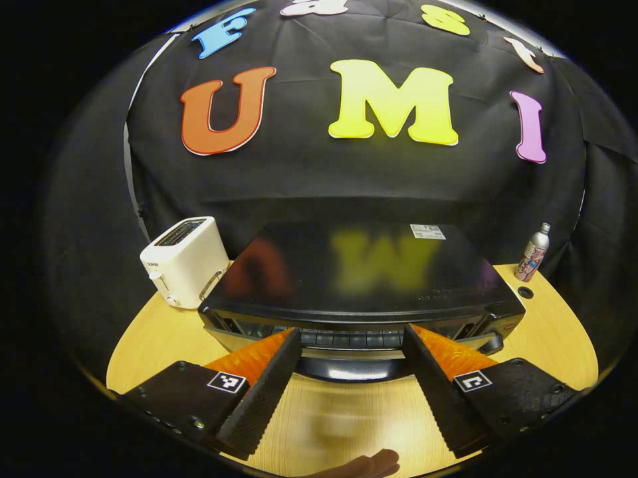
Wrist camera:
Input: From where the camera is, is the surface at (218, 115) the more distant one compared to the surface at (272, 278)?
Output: yep
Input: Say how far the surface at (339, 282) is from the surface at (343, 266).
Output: 2.7 centimetres
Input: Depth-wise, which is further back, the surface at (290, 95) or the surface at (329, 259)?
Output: the surface at (290, 95)
